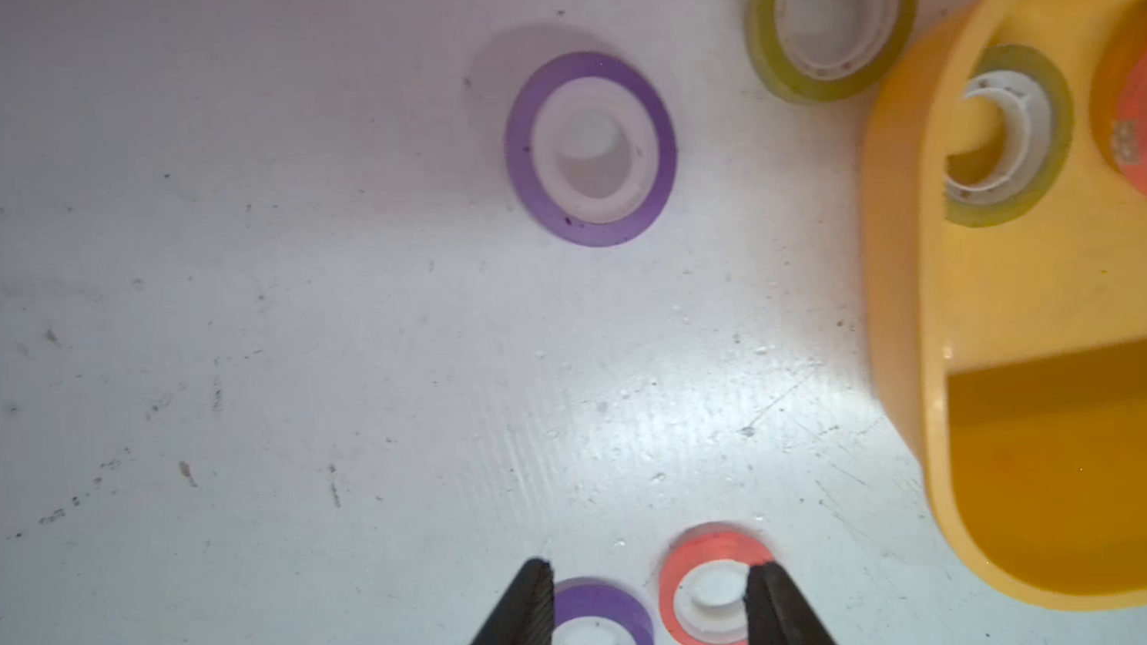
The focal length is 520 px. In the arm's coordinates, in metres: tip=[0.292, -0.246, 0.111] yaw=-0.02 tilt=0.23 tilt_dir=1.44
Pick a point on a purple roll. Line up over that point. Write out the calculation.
Purple roll: pixel (586, 83)
Spot straight below the gripper: (638, 378)
Gap right in the image: about -0.016 m
Gap up in the image: about 0.095 m
Image right, in the arm's axes = (cos(yaw), sin(yaw)) = (cos(-0.02), sin(-0.02)) = (1.000, -0.020)
Image up, in the arm's axes = (-sin(yaw), cos(yaw)) = (0.020, 1.000)
Move = gap right * image right + gap up * image up = -0.016 * (1.000, -0.020) + 0.095 * (0.020, 1.000) = (-0.014, 0.095) m
Goal = tip + move = (0.292, -0.246) + (-0.014, 0.095) = (0.278, -0.151) m
Distance to move = sqrt((-0.014)^2 + 0.095^2) = 0.096 m
Lined up to begin with (within 0.02 m)? 0.096 >= 0.02, so no
